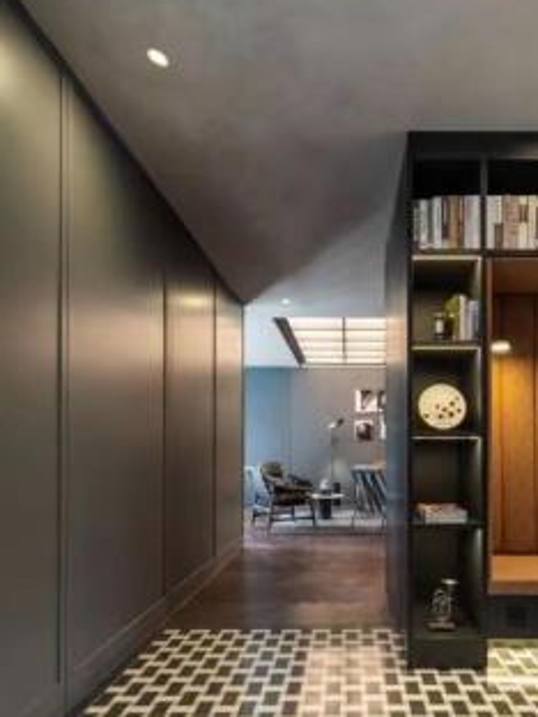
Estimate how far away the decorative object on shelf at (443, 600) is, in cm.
341.6
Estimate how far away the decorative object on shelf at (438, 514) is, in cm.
338.7
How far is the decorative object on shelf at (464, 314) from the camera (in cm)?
342.6
